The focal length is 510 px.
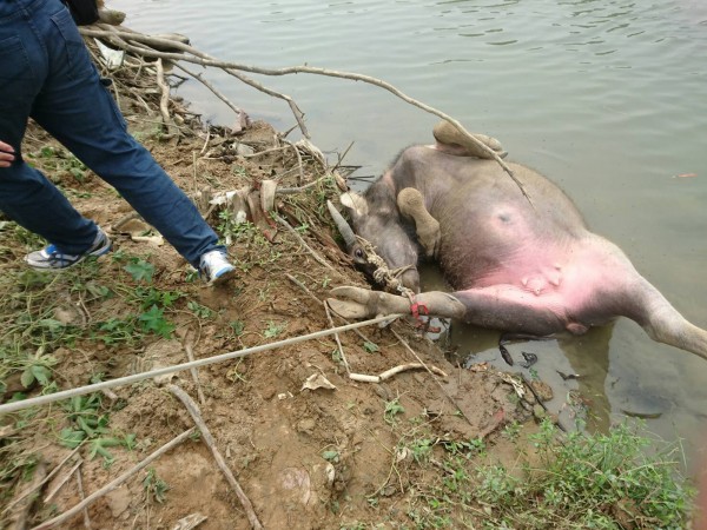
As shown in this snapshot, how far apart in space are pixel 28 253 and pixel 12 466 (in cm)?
132

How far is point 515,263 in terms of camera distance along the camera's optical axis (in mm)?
3369

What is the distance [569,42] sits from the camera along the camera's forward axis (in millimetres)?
6199

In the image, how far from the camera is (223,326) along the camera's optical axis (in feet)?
8.43

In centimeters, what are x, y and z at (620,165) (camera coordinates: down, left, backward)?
(-82, -221, -426)

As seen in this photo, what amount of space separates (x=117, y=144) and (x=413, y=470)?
189cm

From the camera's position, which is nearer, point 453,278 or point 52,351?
point 52,351

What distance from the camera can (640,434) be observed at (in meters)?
2.53

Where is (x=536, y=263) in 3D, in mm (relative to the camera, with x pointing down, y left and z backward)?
(-11, -1177, -3305)

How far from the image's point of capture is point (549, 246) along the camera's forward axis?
3.31 meters

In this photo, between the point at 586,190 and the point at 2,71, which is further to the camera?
the point at 586,190

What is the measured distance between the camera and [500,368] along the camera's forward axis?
296 centimetres

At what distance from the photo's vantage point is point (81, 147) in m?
2.25

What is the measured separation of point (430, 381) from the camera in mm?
2678

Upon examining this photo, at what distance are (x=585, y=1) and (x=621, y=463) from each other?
7244 millimetres

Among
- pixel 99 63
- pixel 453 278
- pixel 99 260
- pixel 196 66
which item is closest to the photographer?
pixel 99 260

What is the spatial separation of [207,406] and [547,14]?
7091 millimetres

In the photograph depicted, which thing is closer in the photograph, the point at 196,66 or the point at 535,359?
the point at 535,359

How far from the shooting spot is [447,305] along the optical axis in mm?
3027

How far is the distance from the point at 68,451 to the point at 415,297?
1844 mm

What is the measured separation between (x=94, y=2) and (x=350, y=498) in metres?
2.39

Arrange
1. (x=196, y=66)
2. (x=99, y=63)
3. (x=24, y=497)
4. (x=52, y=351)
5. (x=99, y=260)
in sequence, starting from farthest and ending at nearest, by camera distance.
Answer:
1. (x=196, y=66)
2. (x=99, y=63)
3. (x=99, y=260)
4. (x=52, y=351)
5. (x=24, y=497)

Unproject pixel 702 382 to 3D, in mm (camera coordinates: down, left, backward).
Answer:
(621, -1852, -2727)
